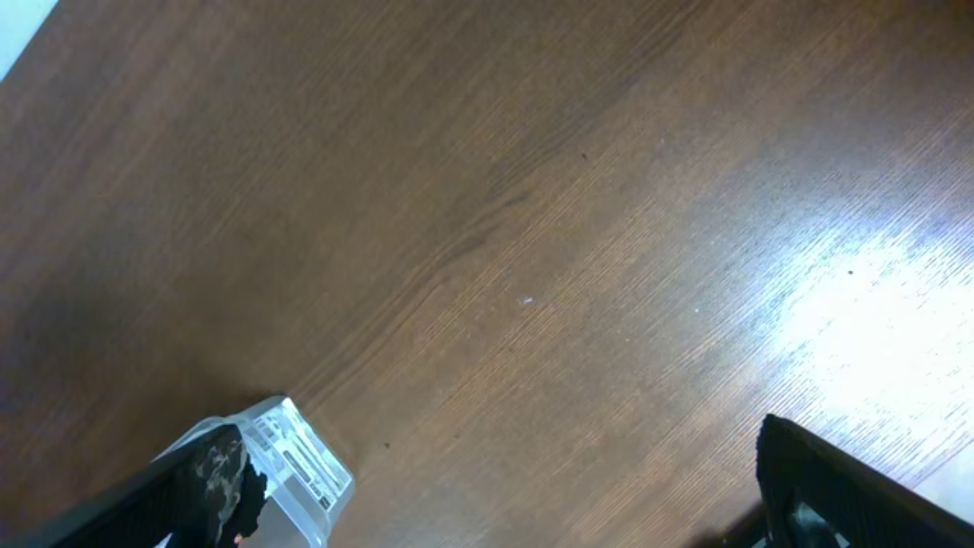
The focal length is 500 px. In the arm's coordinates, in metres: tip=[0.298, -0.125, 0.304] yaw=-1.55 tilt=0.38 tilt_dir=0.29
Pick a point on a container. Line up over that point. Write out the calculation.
Container: at (309, 492)
Where the gripper would land: (526, 291)
Error right in the image ≈ -0.157 m
Error up in the image ≈ -0.145 m
Image right, in the arm's axes = (cos(yaw), sin(yaw)) = (cos(-1.55), sin(-1.55)) = (0.021, -1.000)
Image up, in the arm's axes = (-sin(yaw), cos(yaw)) = (1.000, 0.021)
Move = error right × image right + error up × image up = -0.157 × (0.021, -1.000) + (-0.145) × (1.000, 0.021) = (-0.148, 0.154) m
New position = tip + move = (0.298, -0.125) + (-0.148, 0.154) = (0.150, 0.029) m
Length of the move = √((-0.148)² + 0.154²) = 0.214 m
Already lined up (within 0.02 m)? 0.214 ≥ 0.02, so no
